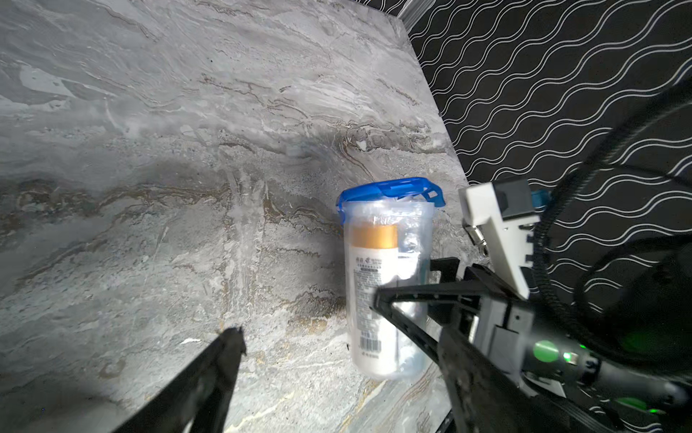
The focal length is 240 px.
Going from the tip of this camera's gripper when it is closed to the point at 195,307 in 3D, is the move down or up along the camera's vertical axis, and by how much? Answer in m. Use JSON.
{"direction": "down", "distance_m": 0.038}

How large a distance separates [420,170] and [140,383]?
0.473m

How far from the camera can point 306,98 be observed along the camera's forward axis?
369mm

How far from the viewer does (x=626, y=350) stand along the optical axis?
16.1cm

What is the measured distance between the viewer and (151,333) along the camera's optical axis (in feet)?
0.660

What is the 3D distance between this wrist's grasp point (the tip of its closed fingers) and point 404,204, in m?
0.134

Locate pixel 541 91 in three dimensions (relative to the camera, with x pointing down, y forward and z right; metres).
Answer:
(-0.210, 0.479, 0.400)

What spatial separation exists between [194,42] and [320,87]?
0.176 meters

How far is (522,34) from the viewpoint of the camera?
489 mm

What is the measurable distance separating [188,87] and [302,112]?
144 millimetres

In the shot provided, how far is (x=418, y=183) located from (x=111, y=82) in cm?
30.8

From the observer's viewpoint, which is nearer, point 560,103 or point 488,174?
point 560,103

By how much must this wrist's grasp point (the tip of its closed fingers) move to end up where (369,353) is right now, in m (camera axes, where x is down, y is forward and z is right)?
(0.072, 0.117, 0.025)

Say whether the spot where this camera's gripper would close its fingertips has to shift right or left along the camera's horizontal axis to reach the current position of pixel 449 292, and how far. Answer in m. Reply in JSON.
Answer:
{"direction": "right", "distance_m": 0.083}

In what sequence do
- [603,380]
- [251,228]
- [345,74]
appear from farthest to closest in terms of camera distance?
1. [345,74]
2. [251,228]
3. [603,380]

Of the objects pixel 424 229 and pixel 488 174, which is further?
pixel 488 174

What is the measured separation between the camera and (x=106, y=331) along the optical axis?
0.187 metres

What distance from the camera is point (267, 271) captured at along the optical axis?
0.873 ft

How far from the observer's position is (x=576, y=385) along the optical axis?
0.562 feet

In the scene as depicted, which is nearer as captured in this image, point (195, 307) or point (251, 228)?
point (195, 307)

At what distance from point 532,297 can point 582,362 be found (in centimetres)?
4.6

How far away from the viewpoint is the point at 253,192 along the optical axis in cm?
28.2

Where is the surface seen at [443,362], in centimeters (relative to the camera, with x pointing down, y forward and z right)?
(5.7, 9.3, 4.0)

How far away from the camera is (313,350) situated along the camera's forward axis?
0.884 ft

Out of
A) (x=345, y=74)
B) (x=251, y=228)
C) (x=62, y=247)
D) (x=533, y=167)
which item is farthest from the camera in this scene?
(x=533, y=167)

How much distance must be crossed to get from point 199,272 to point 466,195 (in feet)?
0.819

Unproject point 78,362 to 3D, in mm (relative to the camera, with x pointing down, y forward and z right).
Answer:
(107, 175, -190)
